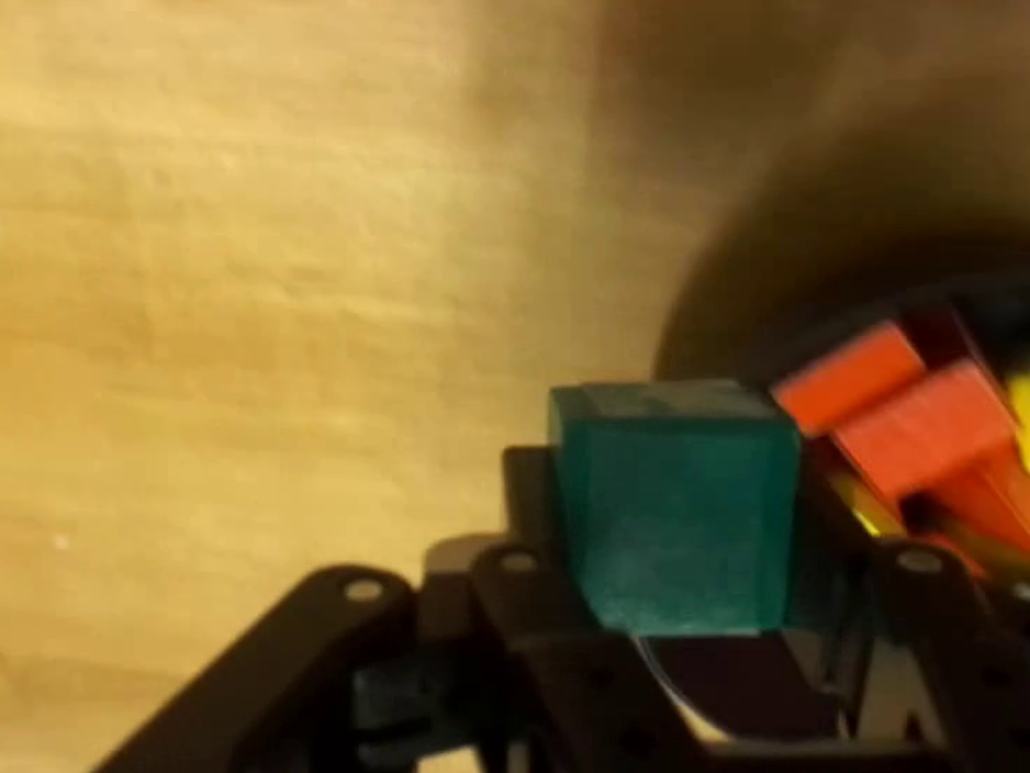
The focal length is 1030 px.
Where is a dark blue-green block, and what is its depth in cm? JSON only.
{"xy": [678, 451], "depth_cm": 14.4}
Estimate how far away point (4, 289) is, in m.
0.306
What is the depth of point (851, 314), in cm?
23.2
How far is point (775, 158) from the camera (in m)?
0.254
